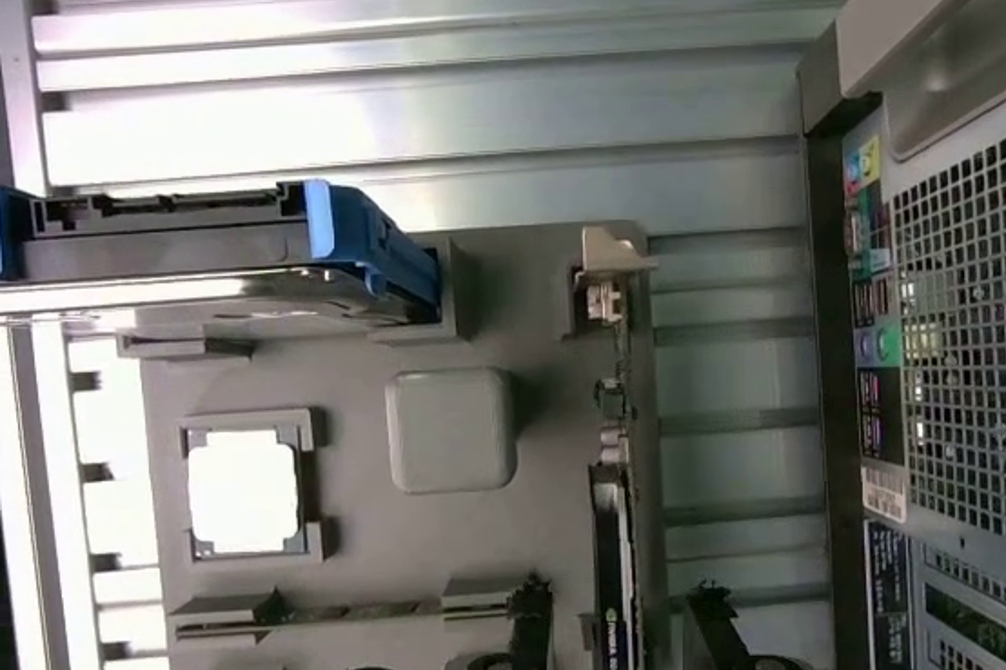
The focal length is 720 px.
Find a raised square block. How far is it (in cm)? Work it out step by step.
Pixel: (449, 427)
Opposite edges: (389, 435), (514, 427)
Apparent size = sqrt((514 - 389)**2 + (435 - 427)**2) = 125 px
Actual size ~ 2.9 cm
Distance from the camera = focal length * actual size / apparent size = 720 * 2.9 / 125 = 16.7 cm
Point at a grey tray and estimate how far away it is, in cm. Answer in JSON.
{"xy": [391, 567], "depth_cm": 30.9}
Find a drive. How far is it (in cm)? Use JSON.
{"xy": [218, 260], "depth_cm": 15.5}
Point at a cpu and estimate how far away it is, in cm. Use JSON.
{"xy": [242, 489], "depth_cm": 29.0}
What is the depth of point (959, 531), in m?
0.227
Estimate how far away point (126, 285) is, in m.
0.156
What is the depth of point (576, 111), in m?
0.307
